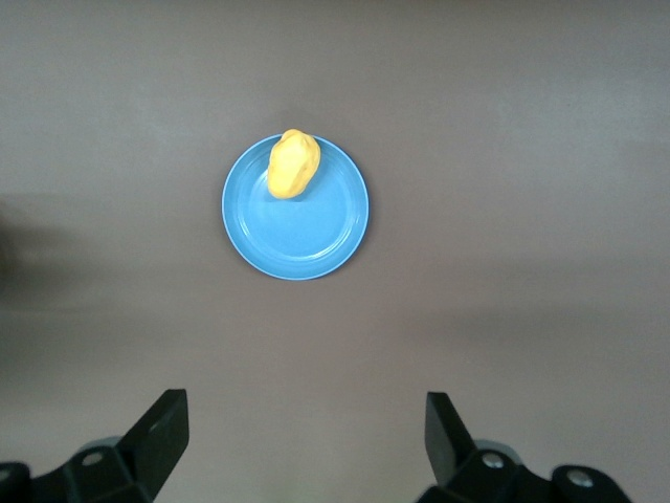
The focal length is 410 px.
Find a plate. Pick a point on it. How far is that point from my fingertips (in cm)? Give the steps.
Where the fingertips would meet: at (310, 400), depth: about 16.4 cm
Plate: at (298, 238), depth: about 57.2 cm
Forward = object depth - fingertip depth = 57.2 - 16.4 = 40.8 cm
Right of the fingertips: about -4.4 cm
Down from the fingertips: about -8.0 cm
Straight-line distance = sqrt(forward^2 + right^2 + down^2) = sqrt(40.8^2 + (-4.4)^2 + (-8.0)^2) = 41.8 cm
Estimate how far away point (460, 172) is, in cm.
55.9
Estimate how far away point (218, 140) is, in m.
0.563
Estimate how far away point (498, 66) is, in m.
0.535
